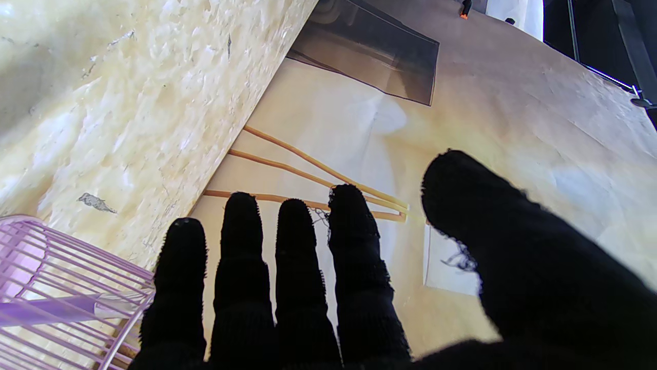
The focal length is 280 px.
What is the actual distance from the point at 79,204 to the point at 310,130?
0.430 metres

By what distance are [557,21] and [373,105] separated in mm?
3373

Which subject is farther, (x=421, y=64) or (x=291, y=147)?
(x=421, y=64)

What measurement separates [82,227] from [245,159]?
0.331m

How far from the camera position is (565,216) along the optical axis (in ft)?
1.934

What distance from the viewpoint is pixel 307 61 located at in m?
0.696

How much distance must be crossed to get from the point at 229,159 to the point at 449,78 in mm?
617

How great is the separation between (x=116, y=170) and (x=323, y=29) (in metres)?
0.708

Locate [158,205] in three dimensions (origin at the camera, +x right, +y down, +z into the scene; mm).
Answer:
(-198, 27, 353)

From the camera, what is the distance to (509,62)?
0.848 metres

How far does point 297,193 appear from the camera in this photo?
1.688 ft

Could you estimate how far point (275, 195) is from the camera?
20.14 inches

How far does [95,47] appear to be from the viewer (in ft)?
0.552

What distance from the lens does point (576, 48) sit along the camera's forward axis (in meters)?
2.622

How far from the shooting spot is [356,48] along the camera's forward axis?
2.482 ft

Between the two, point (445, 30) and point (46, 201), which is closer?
point (46, 201)

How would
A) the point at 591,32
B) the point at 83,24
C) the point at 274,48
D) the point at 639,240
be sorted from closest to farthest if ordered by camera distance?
the point at 83,24 < the point at 274,48 < the point at 639,240 < the point at 591,32

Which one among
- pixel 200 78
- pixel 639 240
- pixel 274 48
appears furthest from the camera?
pixel 639 240

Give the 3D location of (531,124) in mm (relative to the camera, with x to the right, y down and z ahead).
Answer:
(561, -153, 723)

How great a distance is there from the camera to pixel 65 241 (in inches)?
7.53

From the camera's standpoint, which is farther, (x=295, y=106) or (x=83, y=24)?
(x=295, y=106)

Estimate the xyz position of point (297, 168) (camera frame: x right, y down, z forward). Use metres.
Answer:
(-0.035, -0.029, 0.540)

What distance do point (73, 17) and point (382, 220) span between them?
1.526 ft
